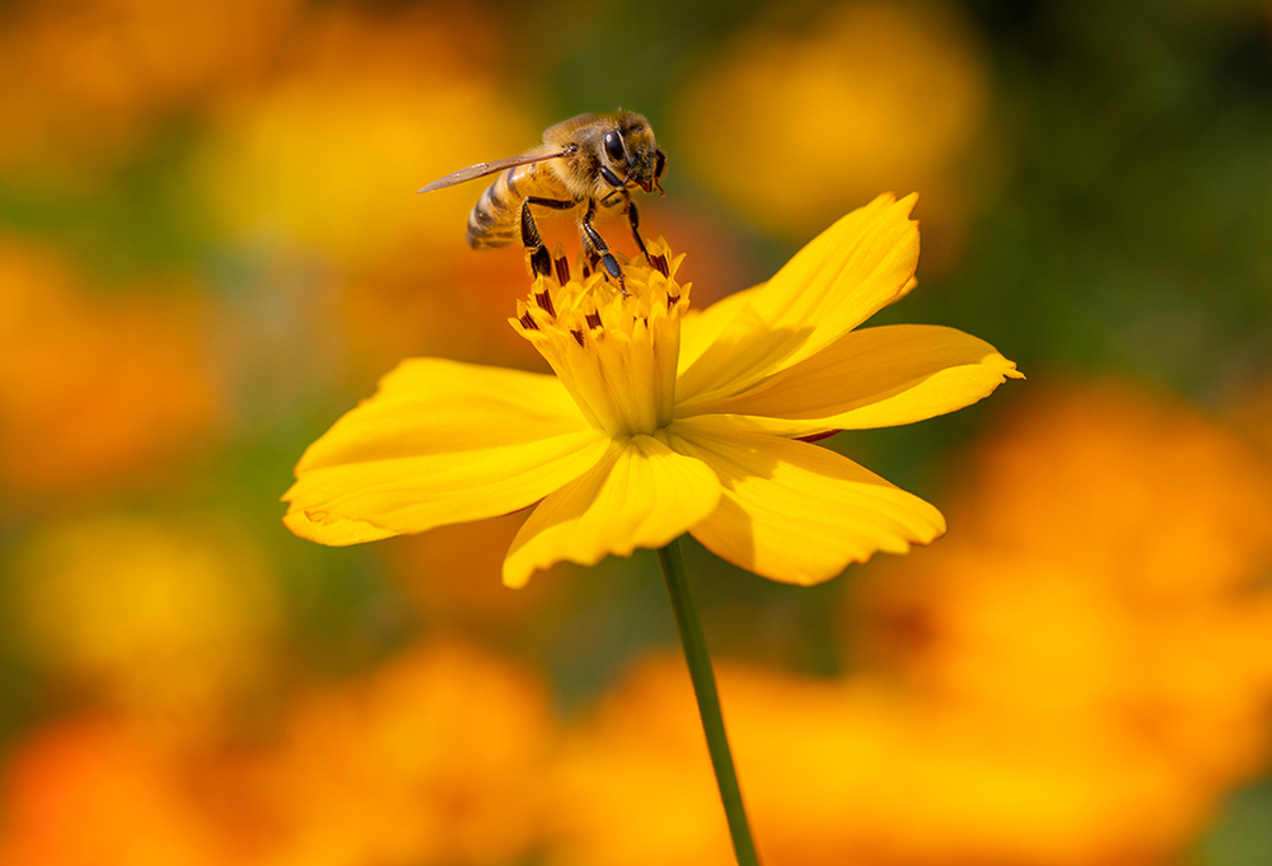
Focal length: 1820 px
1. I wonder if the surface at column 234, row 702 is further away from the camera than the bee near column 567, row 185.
Yes
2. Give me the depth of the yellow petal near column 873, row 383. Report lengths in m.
Maybe 0.105 metres.
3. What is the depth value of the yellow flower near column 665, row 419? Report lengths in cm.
Somewhere near 11.1 centimetres.
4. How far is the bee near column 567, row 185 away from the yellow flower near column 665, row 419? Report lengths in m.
Straight line: 0.022 metres.
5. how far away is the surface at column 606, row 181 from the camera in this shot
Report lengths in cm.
About 12.3 centimetres.
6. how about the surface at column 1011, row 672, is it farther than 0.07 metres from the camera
Yes
